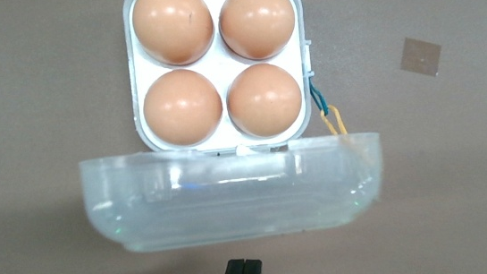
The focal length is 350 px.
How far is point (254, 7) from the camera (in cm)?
17.7
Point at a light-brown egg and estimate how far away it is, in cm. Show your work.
Pixel: (183, 102)
Edges: (155, 81), (209, 135)
Apparent size = √((209 - 155)² + (135 - 81)²) = 76 px
Actual size ≈ 4.0 cm
Depth = focal length · actual size / apparent size = 350 · 4.0 / 76 = 18.4 cm
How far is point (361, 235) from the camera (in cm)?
25.1
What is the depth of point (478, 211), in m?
0.264
